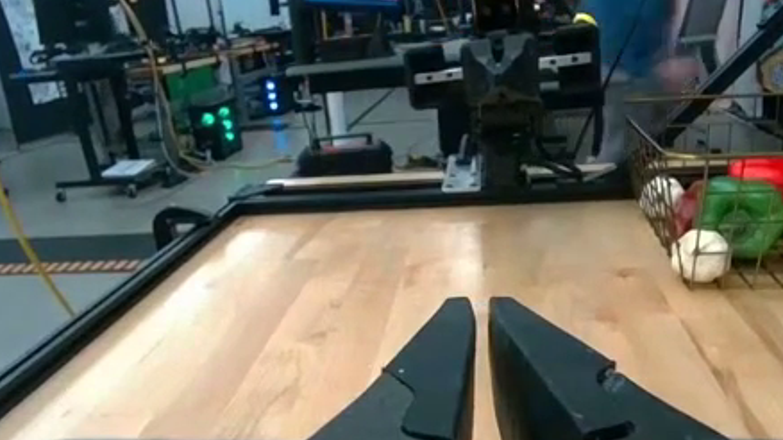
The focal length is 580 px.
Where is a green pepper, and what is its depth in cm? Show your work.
Location: (742, 211)
Opposite edges: (733, 252), (752, 181)
Apparent size = √((752 - 733)² + (252 - 181)²) = 73 px
True size ≈ 6.8 cm
Distance from the camera = focal length × true size / apparent size = 580 × 6.8 / 73 = 54.0 cm
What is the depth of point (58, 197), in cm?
439.9
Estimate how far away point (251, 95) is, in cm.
593.6
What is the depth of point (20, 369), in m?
0.43
